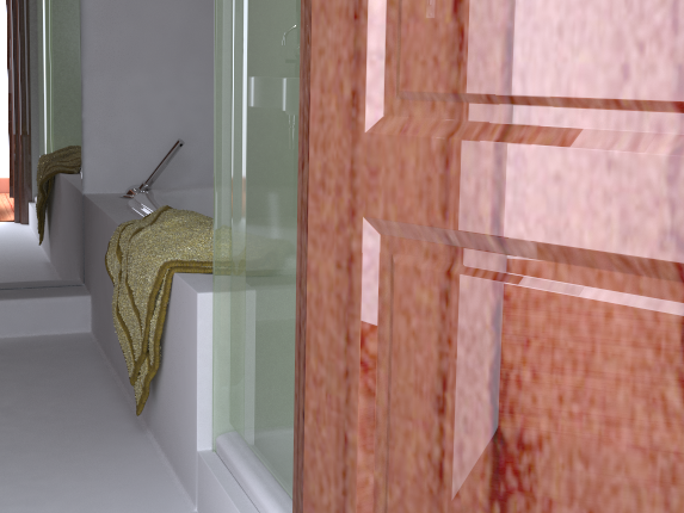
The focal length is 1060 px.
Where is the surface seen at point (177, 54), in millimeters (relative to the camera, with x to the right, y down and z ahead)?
(-586, -722, 3780)

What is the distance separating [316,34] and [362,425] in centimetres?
43

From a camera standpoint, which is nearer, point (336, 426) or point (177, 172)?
point (336, 426)

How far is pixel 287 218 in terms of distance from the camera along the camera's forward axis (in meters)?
1.75

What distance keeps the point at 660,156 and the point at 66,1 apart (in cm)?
308

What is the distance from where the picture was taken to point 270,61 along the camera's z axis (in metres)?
1.80

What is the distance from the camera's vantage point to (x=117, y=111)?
3.74 meters

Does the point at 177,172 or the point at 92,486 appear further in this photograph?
the point at 177,172

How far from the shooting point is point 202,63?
12.5 feet

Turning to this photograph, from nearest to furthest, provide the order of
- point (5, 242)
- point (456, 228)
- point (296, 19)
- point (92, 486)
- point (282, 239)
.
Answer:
point (456, 228), point (296, 19), point (282, 239), point (92, 486), point (5, 242)

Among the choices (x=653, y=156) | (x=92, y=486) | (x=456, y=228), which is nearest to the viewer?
(x=653, y=156)

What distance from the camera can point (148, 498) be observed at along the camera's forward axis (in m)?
2.26

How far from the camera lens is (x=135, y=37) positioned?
146 inches

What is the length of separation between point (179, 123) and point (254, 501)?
217 centimetres

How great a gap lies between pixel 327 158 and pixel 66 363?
231 centimetres

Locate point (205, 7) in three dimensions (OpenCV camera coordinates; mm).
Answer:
(-487, -892, 3788)

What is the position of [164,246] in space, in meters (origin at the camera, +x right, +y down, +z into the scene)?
(-0.42, -0.02, 2.51)

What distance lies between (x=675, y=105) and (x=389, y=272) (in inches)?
14.4

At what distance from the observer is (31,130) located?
363 centimetres

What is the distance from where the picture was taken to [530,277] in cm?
99

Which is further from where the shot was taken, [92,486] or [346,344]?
[92,486]

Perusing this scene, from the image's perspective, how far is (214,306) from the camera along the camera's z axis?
2112mm

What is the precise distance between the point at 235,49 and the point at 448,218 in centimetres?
108
